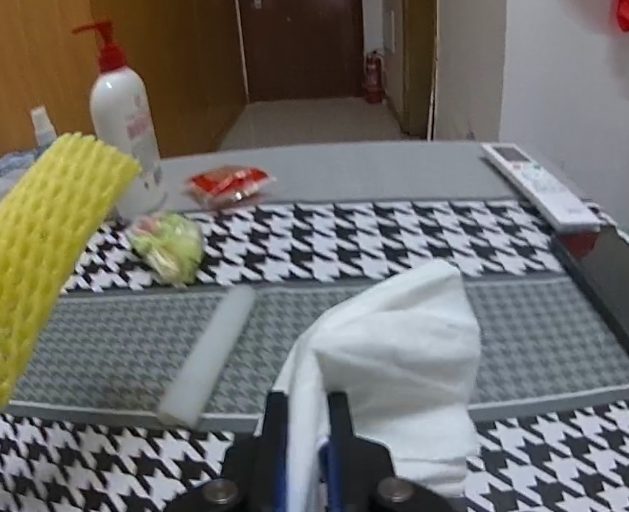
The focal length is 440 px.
Measured from the camera, the spot at pixel 277,43 is 354 centimeters away.
Measured from the camera, the spot at pixel 450,173 is 46 centimeters away.
Measured from the camera, the spot at pixel 288,28 is 347 centimeters away.
Measured from the camera, the spot at pixel 151,256 is 32 centimeters away.
Measured from the camera, the spot at pixel 177,45 is 201 centimeters away.
Measured from the camera, the spot at pixel 327,375 is 12 centimeters away.
